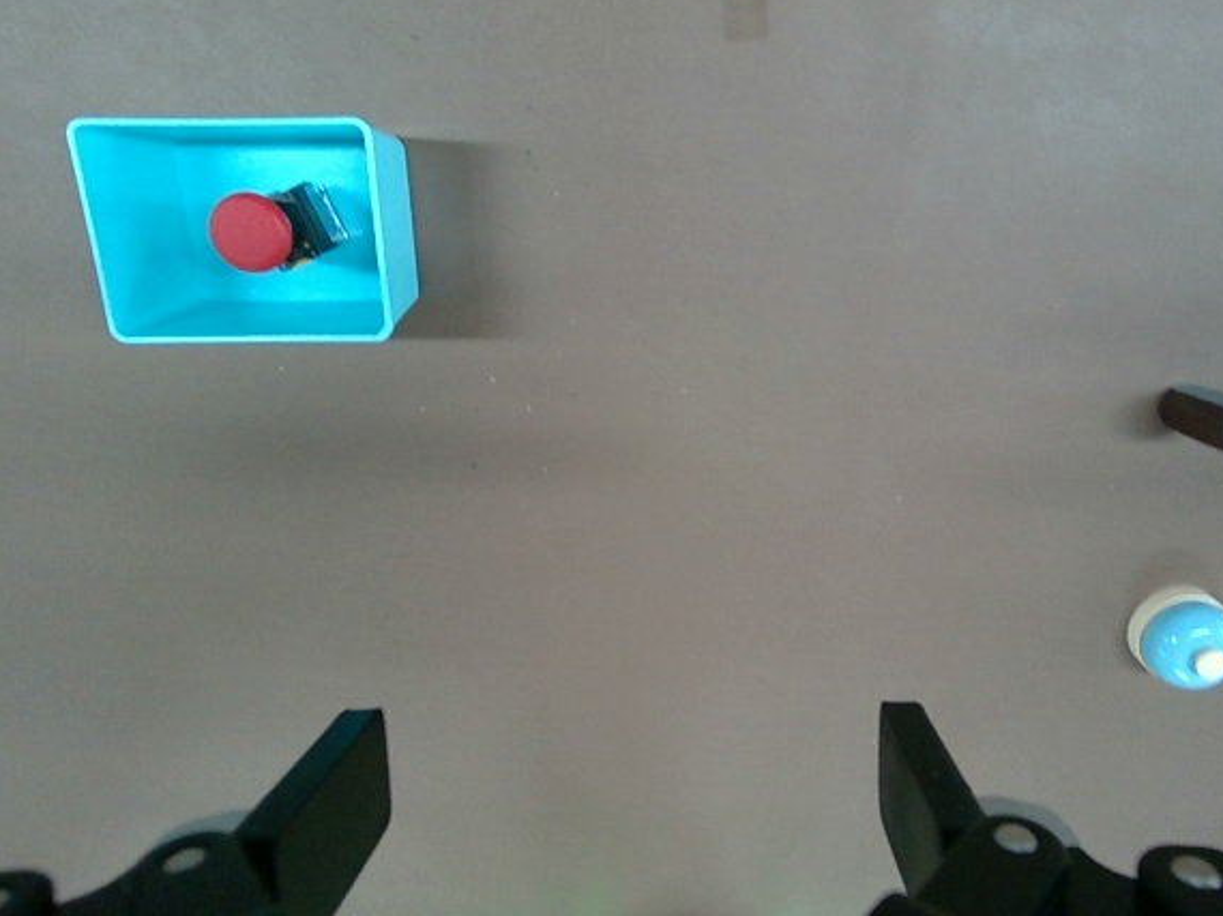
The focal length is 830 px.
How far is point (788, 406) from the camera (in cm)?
50.6
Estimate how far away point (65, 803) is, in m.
0.590
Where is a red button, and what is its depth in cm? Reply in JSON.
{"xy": [247, 228], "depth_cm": 39.7}
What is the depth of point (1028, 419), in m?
0.510
